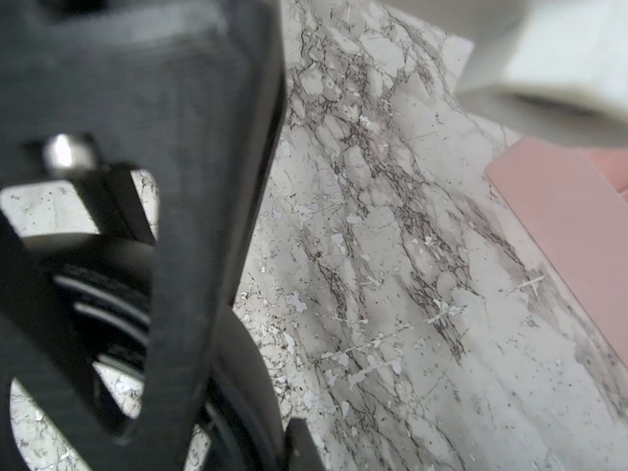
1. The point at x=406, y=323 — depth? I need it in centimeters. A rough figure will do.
About 27 cm.
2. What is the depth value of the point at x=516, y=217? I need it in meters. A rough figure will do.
It's roughly 0.34 m from the lens.
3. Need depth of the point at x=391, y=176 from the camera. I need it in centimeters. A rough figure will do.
Its depth is about 32 cm.
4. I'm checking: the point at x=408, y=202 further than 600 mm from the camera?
no
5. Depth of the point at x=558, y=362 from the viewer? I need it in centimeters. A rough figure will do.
Its depth is about 30 cm.
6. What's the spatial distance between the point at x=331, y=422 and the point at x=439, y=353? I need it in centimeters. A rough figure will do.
About 10 cm.
